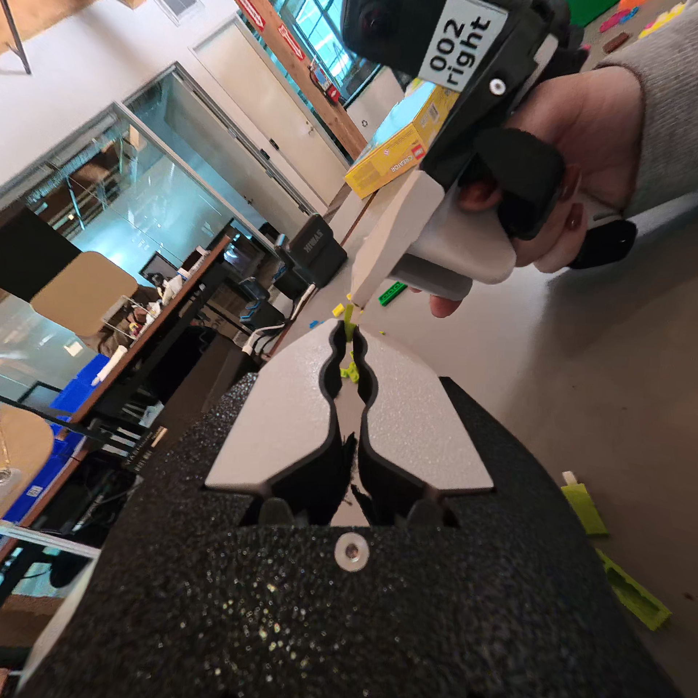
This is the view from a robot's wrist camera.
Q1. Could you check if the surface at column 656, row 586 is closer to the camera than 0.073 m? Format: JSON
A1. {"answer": false}

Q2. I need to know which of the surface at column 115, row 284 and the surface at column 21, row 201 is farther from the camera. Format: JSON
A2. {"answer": "surface at column 21, row 201"}

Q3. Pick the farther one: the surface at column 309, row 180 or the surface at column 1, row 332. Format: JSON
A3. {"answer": "surface at column 309, row 180"}

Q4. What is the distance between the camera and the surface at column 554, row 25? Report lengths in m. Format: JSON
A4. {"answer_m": 0.14}

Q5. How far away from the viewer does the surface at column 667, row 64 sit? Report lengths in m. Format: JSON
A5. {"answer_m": 0.12}

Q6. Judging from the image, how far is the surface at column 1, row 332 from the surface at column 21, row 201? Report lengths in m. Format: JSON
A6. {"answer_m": 1.27}

